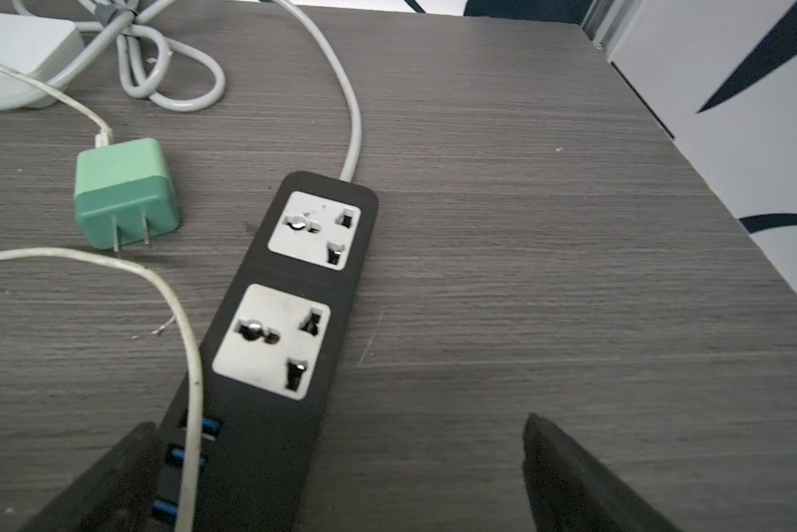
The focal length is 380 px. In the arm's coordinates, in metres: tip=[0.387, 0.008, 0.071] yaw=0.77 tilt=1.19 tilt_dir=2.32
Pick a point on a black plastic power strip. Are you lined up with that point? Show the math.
Black plastic power strip: pixel (292, 290)
Going straight down, the gripper lands at: (344, 480)
Error right in the image ≈ -0.023 m
Error up in the image ≈ 0.056 m
Image right, in the arm's axes = (cos(yaw), sin(yaw)) = (cos(0.77), sin(0.77)) = (0.718, 0.696)
Image up, in the arm's axes = (-sin(yaw), cos(yaw)) = (-0.696, 0.718)
Move = error right × image right + error up × image up = -0.023 × (0.718, 0.696) + 0.056 × (-0.696, 0.718) = (-0.055, 0.024) m
Target = tip + move = (0.387, 0.008) + (-0.055, 0.024) = (0.332, 0.032) m
Distance to move = √((-0.055)² + 0.024²) = 0.060 m
Lined up (within 0.02 m)? 0.060 ≥ 0.02, so no
